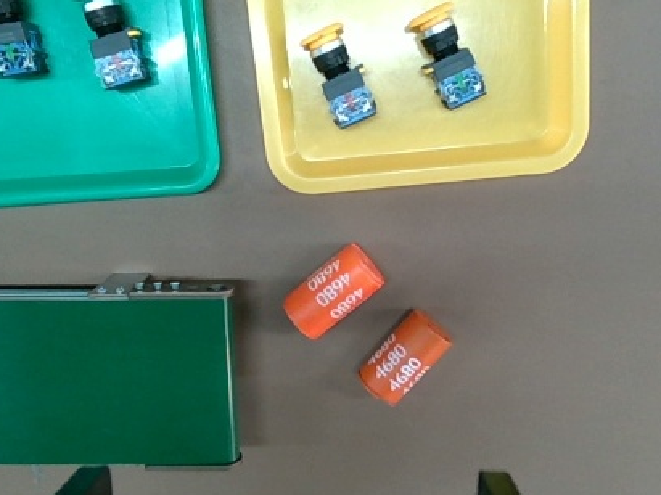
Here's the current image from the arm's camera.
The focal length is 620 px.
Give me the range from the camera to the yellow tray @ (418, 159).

534 millimetres.

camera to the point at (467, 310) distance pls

571 millimetres.

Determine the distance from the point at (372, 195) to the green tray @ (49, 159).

284 millimetres.

